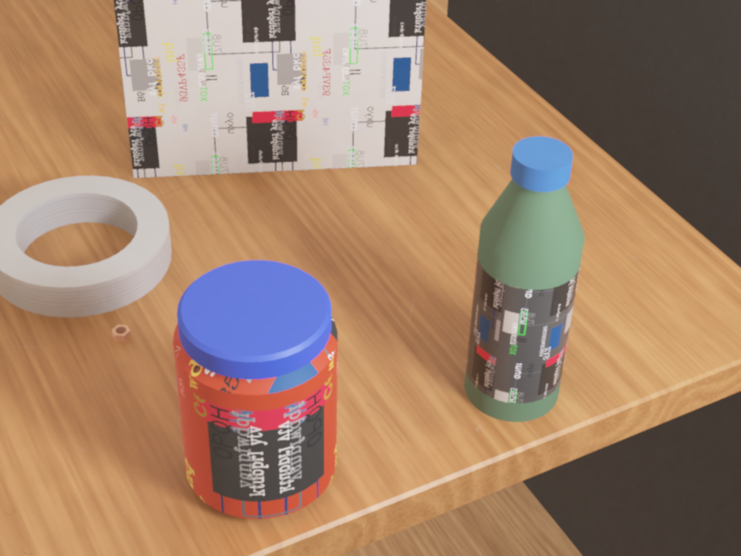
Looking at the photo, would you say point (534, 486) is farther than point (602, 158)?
Yes

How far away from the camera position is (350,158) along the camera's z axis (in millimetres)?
905

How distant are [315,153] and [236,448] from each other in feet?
1.06

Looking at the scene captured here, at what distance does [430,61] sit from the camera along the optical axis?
3.370ft

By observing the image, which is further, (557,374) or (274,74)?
(274,74)

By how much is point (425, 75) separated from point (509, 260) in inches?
15.25

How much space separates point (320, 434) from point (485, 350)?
0.369 ft

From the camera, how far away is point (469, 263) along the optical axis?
83.2cm

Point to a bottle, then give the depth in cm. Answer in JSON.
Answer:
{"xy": [524, 287], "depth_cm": 66.1}

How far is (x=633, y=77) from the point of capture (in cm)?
118.0

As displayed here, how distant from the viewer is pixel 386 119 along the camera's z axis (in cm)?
88.8

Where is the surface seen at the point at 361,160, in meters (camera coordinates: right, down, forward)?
(-0.006, -0.083, 0.907)

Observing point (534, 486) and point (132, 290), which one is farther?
point (534, 486)

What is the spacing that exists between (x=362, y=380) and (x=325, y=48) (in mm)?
234

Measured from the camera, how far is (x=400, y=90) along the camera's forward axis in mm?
874

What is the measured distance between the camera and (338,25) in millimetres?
837

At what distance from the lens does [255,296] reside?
625mm

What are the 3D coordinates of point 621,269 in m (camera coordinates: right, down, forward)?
(0.162, -0.005, 0.831)

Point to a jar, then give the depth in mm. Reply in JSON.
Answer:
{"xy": [257, 388], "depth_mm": 602}
